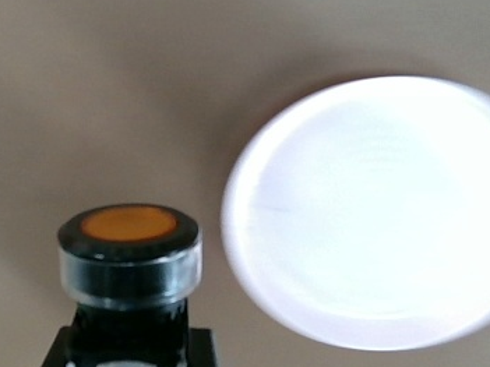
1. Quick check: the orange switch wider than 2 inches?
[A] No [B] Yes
A
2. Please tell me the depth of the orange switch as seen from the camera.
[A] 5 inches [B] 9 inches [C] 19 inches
A
